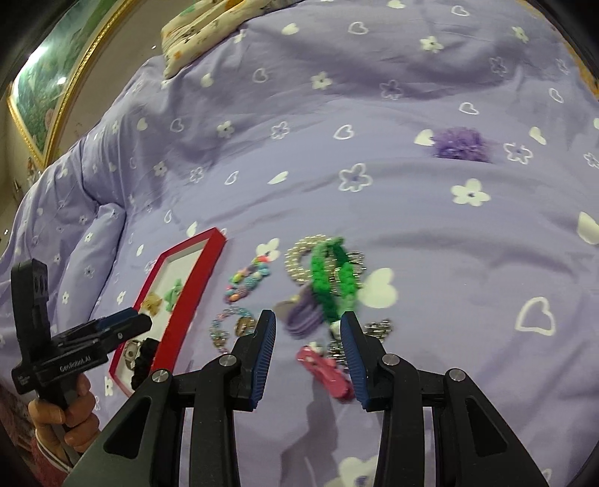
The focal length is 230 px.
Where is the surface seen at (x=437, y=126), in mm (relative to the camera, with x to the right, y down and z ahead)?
(206, -202, 272)

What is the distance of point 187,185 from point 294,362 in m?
0.526

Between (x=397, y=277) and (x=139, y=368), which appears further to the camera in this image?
(x=139, y=368)

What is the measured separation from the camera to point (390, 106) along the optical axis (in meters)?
0.330

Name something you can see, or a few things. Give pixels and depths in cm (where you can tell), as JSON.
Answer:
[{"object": "red-rimmed white tray", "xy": [194, 275], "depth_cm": 28.9}, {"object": "purple tassel", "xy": [303, 313], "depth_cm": 19.2}, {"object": "dark green tie", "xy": [330, 279]}, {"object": "patterned pillow", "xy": [210, 22]}, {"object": "purple scrunchie", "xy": [459, 144], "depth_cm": 20.1}, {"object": "pink clip", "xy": [325, 369], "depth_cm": 15.5}]

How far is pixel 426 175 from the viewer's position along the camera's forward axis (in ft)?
0.736

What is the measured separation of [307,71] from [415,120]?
247 mm

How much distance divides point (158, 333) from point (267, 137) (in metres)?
0.432

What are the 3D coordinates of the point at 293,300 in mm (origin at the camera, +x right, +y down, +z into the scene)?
(-9, 38, 198)

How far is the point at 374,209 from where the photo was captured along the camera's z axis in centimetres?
23.7

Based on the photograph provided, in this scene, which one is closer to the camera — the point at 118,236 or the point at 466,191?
the point at 466,191

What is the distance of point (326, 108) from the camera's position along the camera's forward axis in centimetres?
38.8

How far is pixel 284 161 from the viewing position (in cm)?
38.6

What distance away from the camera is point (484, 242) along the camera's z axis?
153 mm

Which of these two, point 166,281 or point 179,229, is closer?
point 166,281

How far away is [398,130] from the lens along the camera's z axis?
1.001 feet

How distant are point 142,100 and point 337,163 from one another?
58.8 cm

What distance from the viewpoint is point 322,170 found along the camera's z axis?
321 mm
